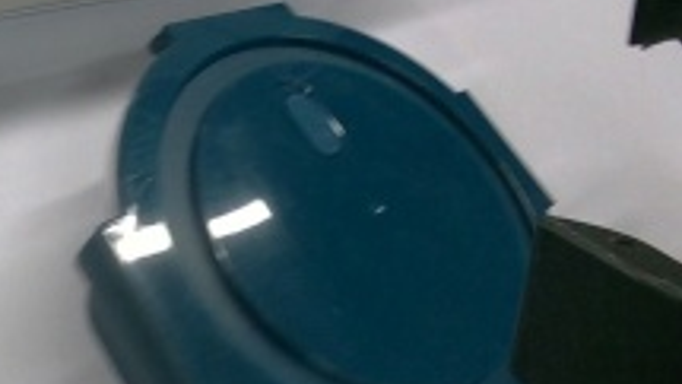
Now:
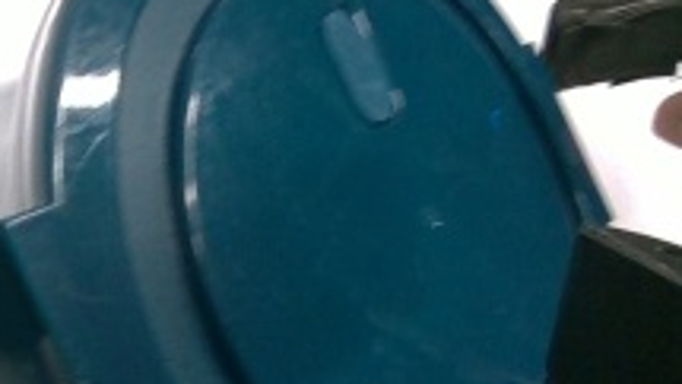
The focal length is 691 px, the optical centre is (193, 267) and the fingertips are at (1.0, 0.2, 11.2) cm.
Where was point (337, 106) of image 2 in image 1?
[299, 149]
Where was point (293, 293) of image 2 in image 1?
[281, 263]
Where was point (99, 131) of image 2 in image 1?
[147, 177]
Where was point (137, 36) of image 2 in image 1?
[166, 128]
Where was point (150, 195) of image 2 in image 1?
[180, 210]
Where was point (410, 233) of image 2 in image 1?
[359, 218]
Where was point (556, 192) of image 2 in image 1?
[493, 183]
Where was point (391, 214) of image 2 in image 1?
[343, 207]
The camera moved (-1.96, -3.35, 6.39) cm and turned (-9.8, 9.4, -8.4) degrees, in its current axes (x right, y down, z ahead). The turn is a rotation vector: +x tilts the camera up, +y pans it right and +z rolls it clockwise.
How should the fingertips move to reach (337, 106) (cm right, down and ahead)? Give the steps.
Same point in image 1: (299, 149)
Lens distortion: small
With the camera's turn undone = (299, 149) rotated by (9.8, -9.4, 8.4) degrees = (212, 34)
Disparity in x = 212 - 337 = -125 px
Pixels from centre = 212 - 193 = 19 px
Depth = (focal length * move right - pixels from centre * move ahead) / disparity = (691 * (-1.96) - 19 * 6.39) / (-125) = (-1354.36 - 121.41) / (-125) = -1475.77 / (-125) = 11.8 cm
Right of the camera = (x - centre x) * depth / focal length = (337 - 193) * 11.8 / 691 = 2.5 cm
Down from the camera = (y - centre y) * depth / focal length = (106 - 267) * 11.8 / 691 = -2.7 cm
From the fingertips = (right, down, depth) - fingertips = (2.5, -2.7, 11.8) - (1.0, 0.2, 11.2) = (1.5, -2.9, 0.6) cm
Is that point where the fingertips would close? no
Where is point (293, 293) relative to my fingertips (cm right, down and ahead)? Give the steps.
Same point in image 1: (281, 263)
Lens distortion: small
With the camera's turn undone = (281, 263) rotated by (9.8, -9.4, 8.4) degrees = (176, 149)
Disparity in y = 149 - 293 = -144 px
Pixels from centre = 149 - 267 = -118 px
Depth = (focal length * move down - pixels from centre * move ahead) / disparity = (691 * (-3.35) - (-118) * 6.39) / (-144) = (-2314.85 - (-754.02)) / (-144) = -1560.83 / (-144) = 10.8 cm
Right of the camera = (x - centre x) * depth / focal length = (293 - 193) * 10.8 / 691 = 1.6 cm
Down from the camera = (y - centre y) * depth / focal length = (293 - 267) * 10.8 / 691 = 0.4 cm
From the fingertips = (right, down, depth) - fingertips = (1.6, 0.4, 10.8) - (1.0, 0.2, 11.2) = (0.6, 0.2, -0.4) cm
Is that point where the fingertips would close? yes
